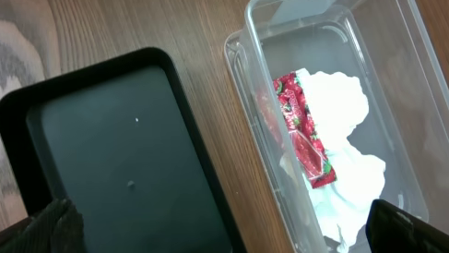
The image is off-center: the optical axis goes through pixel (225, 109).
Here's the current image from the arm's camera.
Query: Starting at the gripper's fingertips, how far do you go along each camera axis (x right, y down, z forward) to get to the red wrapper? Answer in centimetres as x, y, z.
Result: (9.9, 1.2, 25.0)
